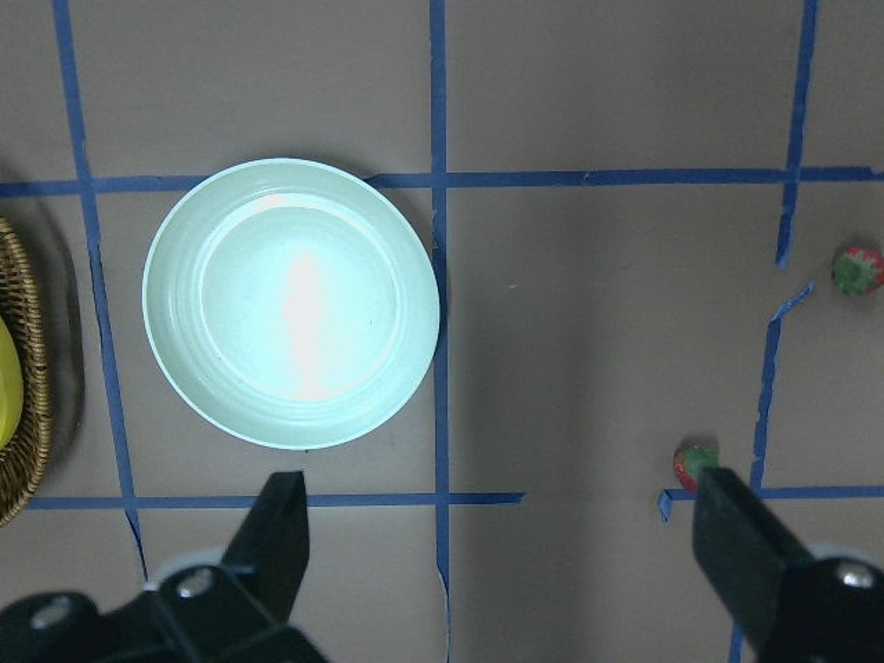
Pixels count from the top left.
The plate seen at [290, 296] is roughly eight inches across.
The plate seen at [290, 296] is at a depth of eighteen inches.
